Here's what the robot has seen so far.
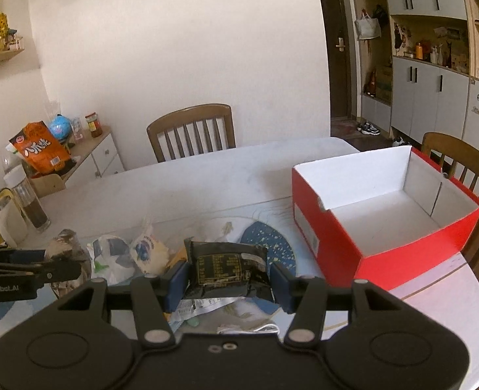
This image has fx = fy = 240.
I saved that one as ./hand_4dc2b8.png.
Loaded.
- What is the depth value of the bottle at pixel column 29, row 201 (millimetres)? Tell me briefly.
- About 494 mm from the camera.
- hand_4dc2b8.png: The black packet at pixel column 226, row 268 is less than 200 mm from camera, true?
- yes
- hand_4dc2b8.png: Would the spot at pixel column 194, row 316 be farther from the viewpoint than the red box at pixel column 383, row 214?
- no
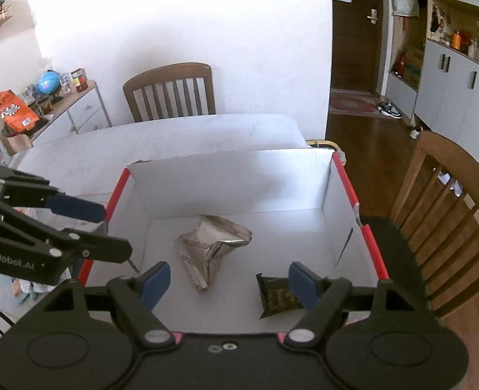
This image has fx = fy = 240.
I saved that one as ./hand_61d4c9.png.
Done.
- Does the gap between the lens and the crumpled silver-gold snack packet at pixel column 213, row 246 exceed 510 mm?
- no
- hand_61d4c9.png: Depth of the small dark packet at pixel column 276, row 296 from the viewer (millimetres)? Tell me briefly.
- Its depth is about 244 mm.
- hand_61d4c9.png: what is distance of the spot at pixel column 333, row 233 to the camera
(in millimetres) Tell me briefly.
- Around 308 mm.
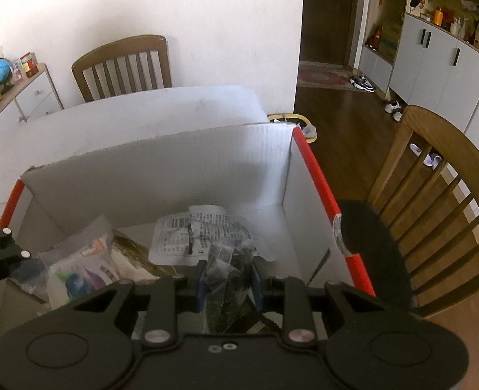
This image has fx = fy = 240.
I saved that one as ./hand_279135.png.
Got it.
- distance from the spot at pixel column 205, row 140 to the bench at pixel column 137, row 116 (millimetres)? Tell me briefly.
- Estimated: 295 mm.
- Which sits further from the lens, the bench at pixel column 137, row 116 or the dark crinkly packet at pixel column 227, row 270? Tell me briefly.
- I think the bench.
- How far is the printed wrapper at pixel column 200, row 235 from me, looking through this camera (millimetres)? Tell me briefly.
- It's 199 mm away.
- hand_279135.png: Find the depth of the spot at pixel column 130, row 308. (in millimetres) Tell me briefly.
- That's 75 mm.
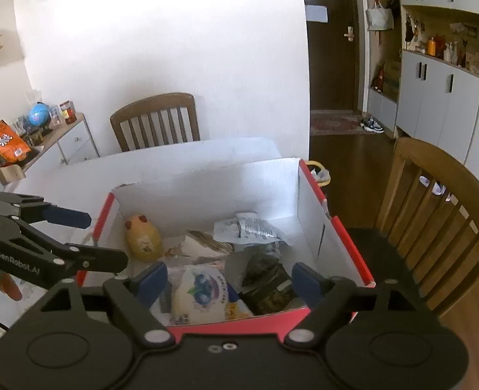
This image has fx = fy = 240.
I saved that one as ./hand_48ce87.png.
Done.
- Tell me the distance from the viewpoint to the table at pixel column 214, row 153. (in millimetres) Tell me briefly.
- Looks like 601 mm.
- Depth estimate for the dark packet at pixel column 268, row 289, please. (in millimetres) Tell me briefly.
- The depth is 261 mm.
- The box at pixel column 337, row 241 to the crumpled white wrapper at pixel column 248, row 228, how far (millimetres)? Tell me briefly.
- Looks like 124 mm.
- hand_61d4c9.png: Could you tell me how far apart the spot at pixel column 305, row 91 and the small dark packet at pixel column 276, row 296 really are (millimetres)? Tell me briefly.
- Close to 1186 mm.
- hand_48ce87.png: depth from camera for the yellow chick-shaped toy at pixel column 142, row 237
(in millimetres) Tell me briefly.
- The yellow chick-shaped toy at pixel column 142, row 237 sits about 311 mm away.
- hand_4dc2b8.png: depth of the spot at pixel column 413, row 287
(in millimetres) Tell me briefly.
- Looks like 278 mm.
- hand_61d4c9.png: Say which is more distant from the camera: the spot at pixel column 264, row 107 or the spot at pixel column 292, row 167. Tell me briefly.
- It's the spot at pixel column 264, row 107.
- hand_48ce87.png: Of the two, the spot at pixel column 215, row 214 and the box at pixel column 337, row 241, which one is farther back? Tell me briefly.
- That's the spot at pixel column 215, row 214.
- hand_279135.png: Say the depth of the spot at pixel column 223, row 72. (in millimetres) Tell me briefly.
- That's 1080 mm.
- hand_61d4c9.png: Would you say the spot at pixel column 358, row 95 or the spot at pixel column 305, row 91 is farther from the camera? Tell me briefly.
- That would be the spot at pixel column 358, row 95.
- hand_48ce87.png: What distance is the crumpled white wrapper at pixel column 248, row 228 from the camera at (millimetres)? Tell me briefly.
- 320 mm.
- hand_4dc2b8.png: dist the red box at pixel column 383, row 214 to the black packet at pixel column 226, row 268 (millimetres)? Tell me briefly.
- Around 395 mm.
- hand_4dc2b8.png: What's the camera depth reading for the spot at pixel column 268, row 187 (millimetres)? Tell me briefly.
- About 548 mm.
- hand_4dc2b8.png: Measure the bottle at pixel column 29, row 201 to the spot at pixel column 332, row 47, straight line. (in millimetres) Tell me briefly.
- Just about 3222 mm.
